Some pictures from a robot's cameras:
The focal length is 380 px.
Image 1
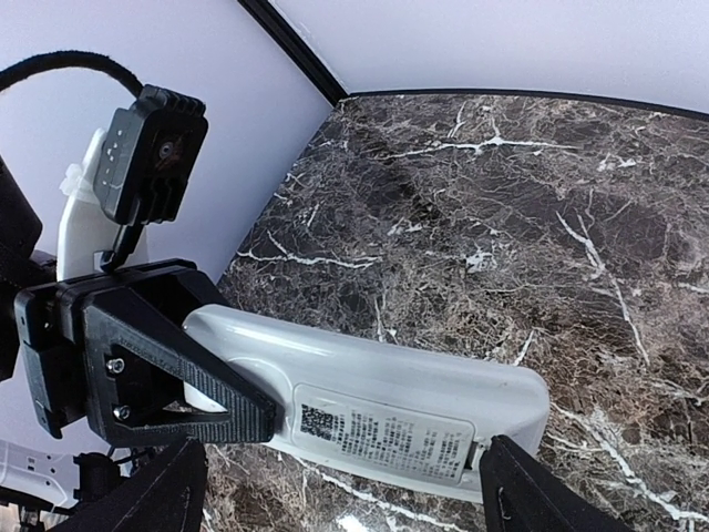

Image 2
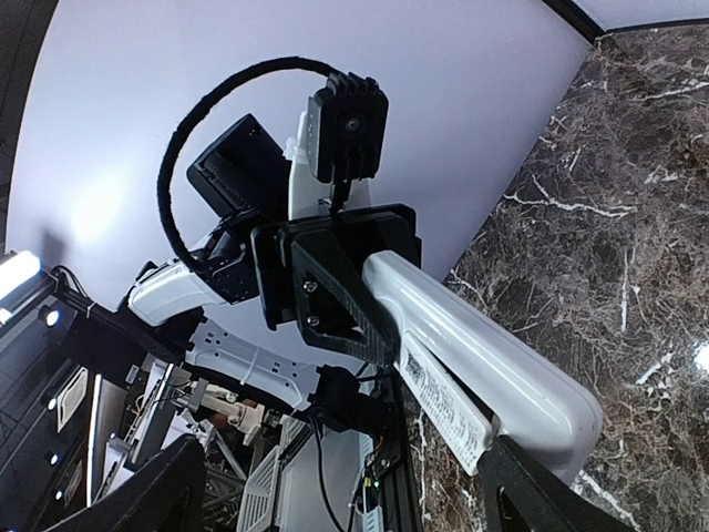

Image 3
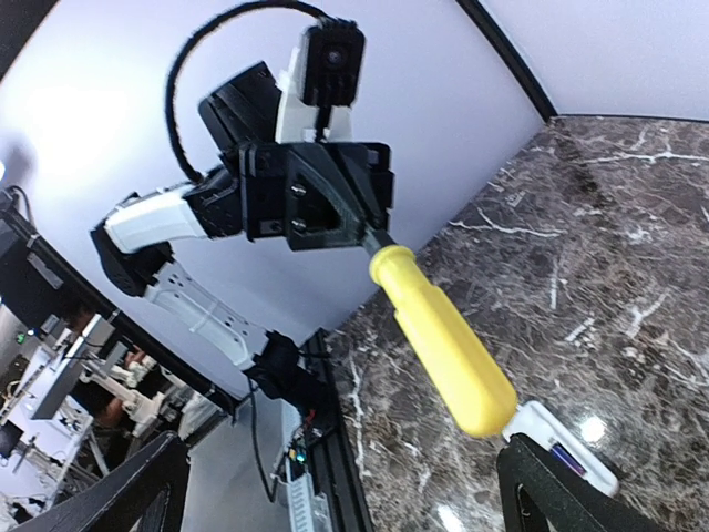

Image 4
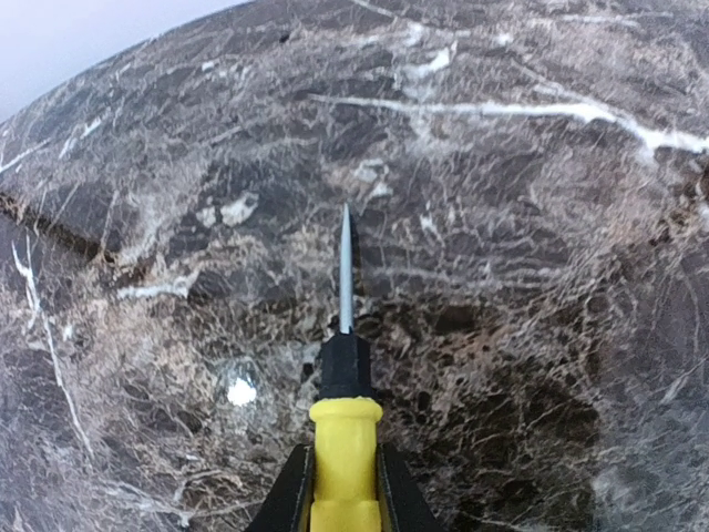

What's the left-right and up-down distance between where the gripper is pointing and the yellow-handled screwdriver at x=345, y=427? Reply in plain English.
0.0 centimetres left and 1.7 centimetres up in the end effector's frame.
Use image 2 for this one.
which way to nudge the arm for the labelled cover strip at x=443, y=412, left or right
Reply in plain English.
Hmm, right.
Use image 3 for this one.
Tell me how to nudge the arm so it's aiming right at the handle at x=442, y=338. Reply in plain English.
Go 2.9 centimetres right and 2.0 centimetres up.
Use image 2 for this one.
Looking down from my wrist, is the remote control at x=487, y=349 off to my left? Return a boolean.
false
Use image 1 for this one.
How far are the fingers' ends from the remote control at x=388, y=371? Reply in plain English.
Something like 2.8 centimetres.
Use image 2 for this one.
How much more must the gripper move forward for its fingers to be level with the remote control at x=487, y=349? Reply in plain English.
2.3 centimetres or so.
